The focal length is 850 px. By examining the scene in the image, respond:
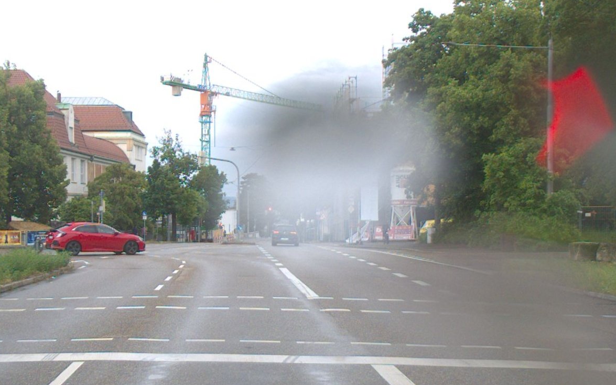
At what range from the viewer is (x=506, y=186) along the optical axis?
43146 millimetres

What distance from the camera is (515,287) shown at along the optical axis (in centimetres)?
2087

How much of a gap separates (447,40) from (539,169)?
12875 mm

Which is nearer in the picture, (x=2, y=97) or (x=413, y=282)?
(x=413, y=282)

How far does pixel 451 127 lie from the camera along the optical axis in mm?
46478

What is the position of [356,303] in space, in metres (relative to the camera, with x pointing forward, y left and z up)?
(15.80, -0.90, -1.96)

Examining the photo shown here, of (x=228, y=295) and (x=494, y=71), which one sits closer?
(x=228, y=295)

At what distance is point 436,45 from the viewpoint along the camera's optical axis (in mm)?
51601

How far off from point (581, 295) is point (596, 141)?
6.36 meters

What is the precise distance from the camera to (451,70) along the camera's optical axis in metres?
50.0

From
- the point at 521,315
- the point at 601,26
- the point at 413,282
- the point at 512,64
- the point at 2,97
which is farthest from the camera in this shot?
the point at 2,97

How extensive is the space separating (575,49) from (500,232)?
19.0 meters

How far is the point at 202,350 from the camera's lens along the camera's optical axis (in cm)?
970

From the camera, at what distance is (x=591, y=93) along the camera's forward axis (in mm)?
23603

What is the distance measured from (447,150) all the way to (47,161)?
32171 millimetres

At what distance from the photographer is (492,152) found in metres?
47.5

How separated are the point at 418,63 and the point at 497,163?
12.4m

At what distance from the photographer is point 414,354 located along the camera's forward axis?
9.69 metres

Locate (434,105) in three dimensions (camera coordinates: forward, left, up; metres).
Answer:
(49.51, -7.22, 4.75)

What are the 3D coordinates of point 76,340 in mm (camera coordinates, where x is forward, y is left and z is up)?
(10363, 2898, -1758)

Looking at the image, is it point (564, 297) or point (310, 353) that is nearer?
point (310, 353)

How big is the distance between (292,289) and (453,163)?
97.9 ft

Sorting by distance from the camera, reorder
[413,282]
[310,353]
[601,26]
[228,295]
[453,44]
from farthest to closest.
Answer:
[453,44] > [601,26] > [413,282] > [228,295] > [310,353]
